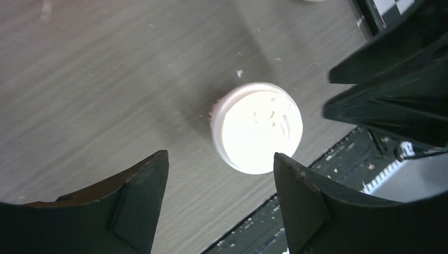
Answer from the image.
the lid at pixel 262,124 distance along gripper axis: 62 millimetres
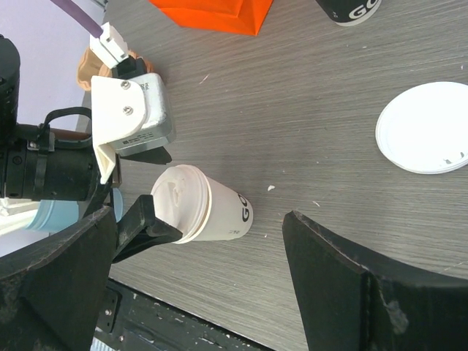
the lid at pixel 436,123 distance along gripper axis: 154 millimetres
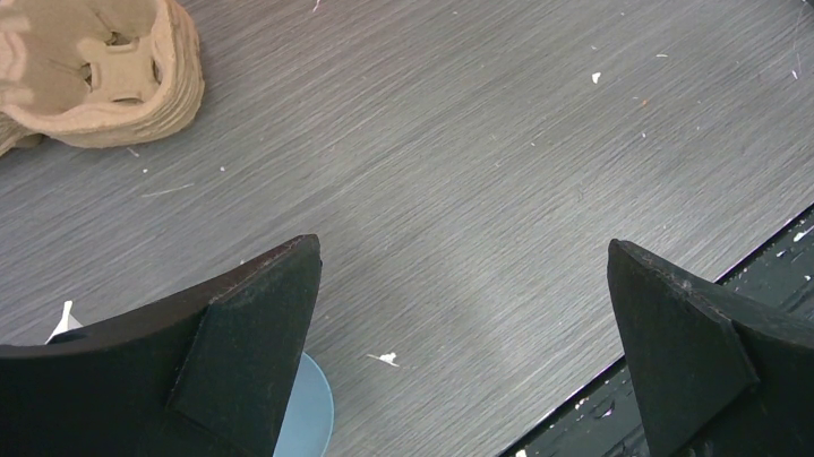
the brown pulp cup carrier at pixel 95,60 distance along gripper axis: 203 millimetres
